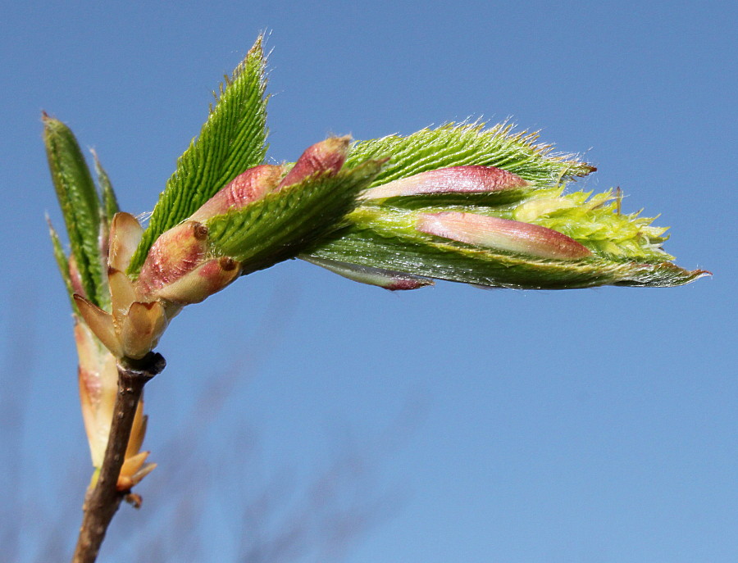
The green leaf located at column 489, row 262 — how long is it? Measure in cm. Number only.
3.1
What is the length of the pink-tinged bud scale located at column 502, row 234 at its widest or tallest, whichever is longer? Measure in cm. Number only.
1.4
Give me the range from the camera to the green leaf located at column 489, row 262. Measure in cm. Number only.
9.3
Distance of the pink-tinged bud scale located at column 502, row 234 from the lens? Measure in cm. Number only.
9.3
